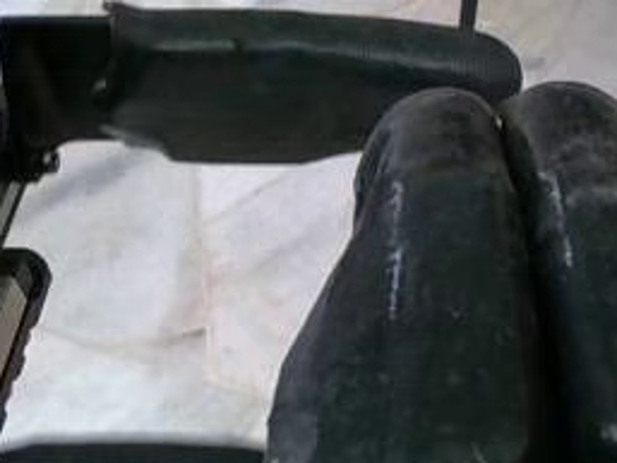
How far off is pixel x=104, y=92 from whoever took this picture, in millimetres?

157mm

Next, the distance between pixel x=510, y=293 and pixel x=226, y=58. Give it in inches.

3.8in

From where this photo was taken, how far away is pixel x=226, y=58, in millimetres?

149mm

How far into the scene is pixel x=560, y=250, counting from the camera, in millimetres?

65mm

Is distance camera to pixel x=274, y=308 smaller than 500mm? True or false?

False

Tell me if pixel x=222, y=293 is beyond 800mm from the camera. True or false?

True

